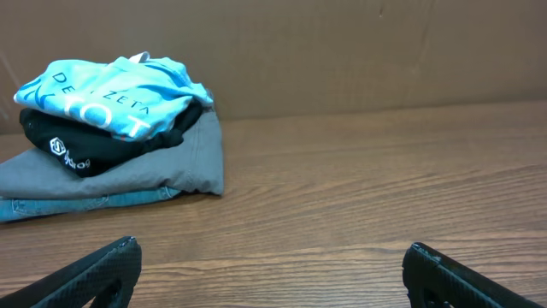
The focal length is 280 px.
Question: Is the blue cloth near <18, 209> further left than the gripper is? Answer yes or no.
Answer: yes

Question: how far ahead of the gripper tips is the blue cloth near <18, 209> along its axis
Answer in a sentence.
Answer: The forward offset of the blue cloth near <18, 209> from the gripper's fingertips along the gripper's pointing direction is 0.200m.

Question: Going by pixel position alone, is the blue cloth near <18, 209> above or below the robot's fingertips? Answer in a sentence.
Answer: The blue cloth near <18, 209> appears above the robot's fingertips in the image.

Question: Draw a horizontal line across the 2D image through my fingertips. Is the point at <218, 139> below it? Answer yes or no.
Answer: No.

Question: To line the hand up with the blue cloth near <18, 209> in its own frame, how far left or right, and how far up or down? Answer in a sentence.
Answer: The in-plane displacement from the gripper axis to the blue cloth near <18, 209> amounts to 0.312m to the left and 0.135m down.

